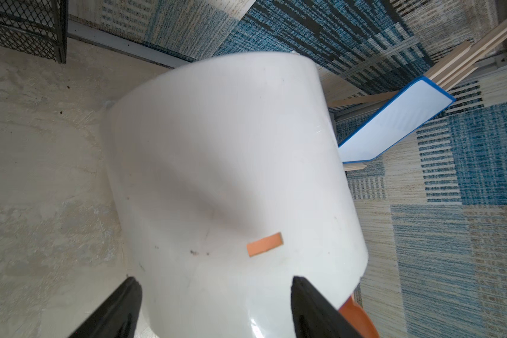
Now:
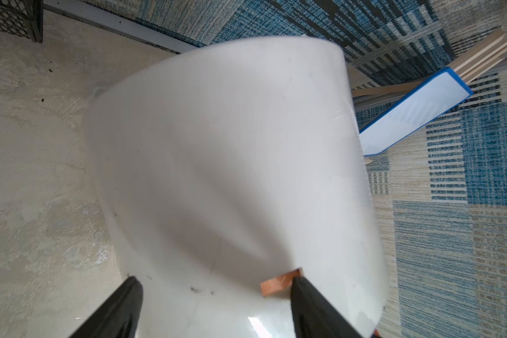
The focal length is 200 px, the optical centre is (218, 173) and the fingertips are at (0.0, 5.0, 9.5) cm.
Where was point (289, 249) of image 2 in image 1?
[269, 219]
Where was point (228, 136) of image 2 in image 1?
[217, 127]
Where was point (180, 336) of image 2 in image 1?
[181, 297]
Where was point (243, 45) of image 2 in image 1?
[227, 59]
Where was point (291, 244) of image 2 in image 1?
[271, 216]
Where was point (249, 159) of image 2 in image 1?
[234, 144]
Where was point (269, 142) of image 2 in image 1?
[250, 131]
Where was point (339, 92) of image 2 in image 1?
[313, 96]
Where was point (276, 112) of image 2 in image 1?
[255, 108]
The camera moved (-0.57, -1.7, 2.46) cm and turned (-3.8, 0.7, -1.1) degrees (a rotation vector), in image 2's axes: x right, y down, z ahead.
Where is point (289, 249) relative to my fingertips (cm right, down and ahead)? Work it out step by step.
Same point in image 1: (269, 219)
Lens distortion: small
Corrected for the turn = (269, 219) rotated by (3.8, -0.7, 1.1) degrees = (265, 206)
Parallax in y = 206 - 249 = -43 px
Pixels from centre = 206 - 173 = 33 px
Depth = (focal length * move down - pixels from centre * move ahead) / parallax = (200 * (-1.7) - 33 * 2.46) / (-43) = (-340 - 81.18) / (-43) = -421.18 / (-43) = 9.8 cm
Right of the camera: about 3.5 cm
Down from the camera: about 3.5 cm
Offset = (right, down, depth) - fingertips = (3.5, 3.5, 9.8) - (0.0, 5.0, 9.5) = (3.5, -1.5, 0.3) cm
If I closed now, would that point be between the fingertips? maybe
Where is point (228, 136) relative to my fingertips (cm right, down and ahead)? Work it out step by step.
Same point in image 1: (217, 127)
Lens distortion: small
Corrected for the turn = (217, 127) rotated by (3.8, -0.7, 1.1) degrees = (216, 113)
Parallax in y = 113 - 136 = -23 px
Pixels from centre = 113 - 173 = -60 px
Depth = (focal length * move down - pixels from centre * move ahead) / parallax = (200 * (-1.7) - (-60) * 2.46) / (-23) = (-340 - (-147.6)) / (-23) = -192.4 / (-23) = 8.4 cm
Right of the camera = (x - centre x) * depth / focal length = (228 - 218) * 8.4 / 200 = 0.4 cm
Down from the camera = (y - centre y) * depth / focal length = (136 - 173) * 8.4 / 200 = -1.6 cm
Offset = (right, down, depth) - fingertips = (0.4, -1.6, 8.4) - (0.0, 5.0, 9.5) = (0.4, -6.6, -1.1) cm
If I closed now, would that point be between the fingertips? no
